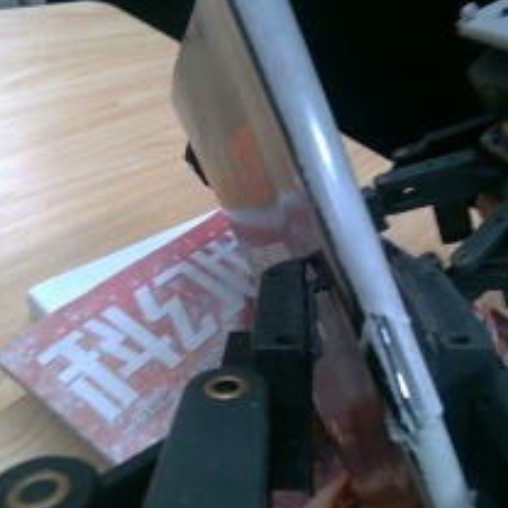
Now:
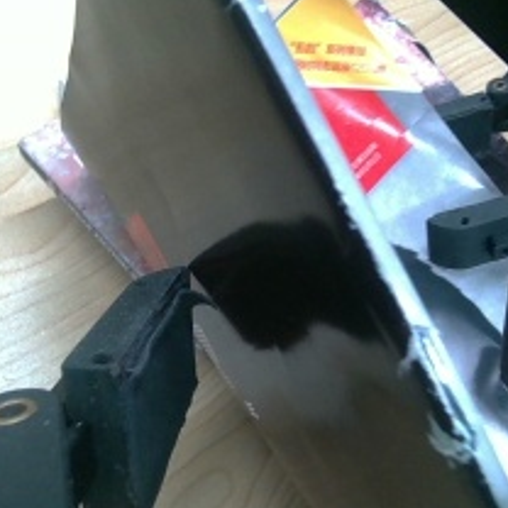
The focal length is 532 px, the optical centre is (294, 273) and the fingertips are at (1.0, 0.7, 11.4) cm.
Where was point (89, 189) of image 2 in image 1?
[49, 382]
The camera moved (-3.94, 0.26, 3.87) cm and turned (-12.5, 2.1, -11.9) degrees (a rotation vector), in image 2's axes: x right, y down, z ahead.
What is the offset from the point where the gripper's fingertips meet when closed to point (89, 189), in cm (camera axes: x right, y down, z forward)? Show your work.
Match in image 1: (49, 382)
Lens distortion: small
With the camera's turn undone = (49, 382) rotated by (12.5, -2.1, 11.9) degrees = (22, 211)
Shift in x = 22 - 89 = -67 px
Pixels from centre = 22 - 294 = -272 px
Depth = (focal length * move right - pixels from centre * move ahead) / shift = (532 * (-3.94) - (-272) * 3.87) / (-67) = (-2096.08 - (-1052.64)) / (-67) = -1043.44 / (-67) = 15.6 cm
Right of the camera = (x - centre x) * depth / focal length = (89 - 294) * 15.6 / 532 = -6.0 cm
Down from the camera = (y - centre y) * depth / focal length = (189 - 273) * 15.6 / 532 = -2.5 cm
Offset = (right, down, depth) - fingertips = (-6.0, -2.5, 15.6) - (1.0, 0.7, 11.4) = (-7.0, -3.2, 4.2) cm
Between the fingers? no
